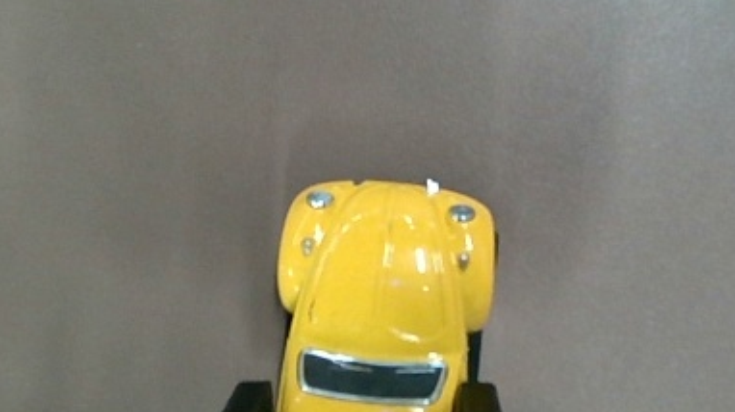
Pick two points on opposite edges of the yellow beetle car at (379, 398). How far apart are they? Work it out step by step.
Actual span ≈ 3.3 cm
Opposite edges: (279, 392), (452, 403)
Span in the image = √((452 − 279)² + (403 − 392)²) = 173 px
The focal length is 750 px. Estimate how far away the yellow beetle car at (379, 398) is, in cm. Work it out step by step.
Depth = focal length × actual span ÷ span in the image = 750 × 3.3 ÷ 173 = 14.3 cm
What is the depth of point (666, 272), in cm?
16.7
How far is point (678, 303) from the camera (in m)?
0.17
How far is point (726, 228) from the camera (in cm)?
16.6
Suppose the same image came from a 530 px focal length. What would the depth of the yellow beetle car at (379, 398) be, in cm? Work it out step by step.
Depth = focal length × actual span ÷ span in the image = 530 × 3.3 ÷ 173 = 10.1 cm
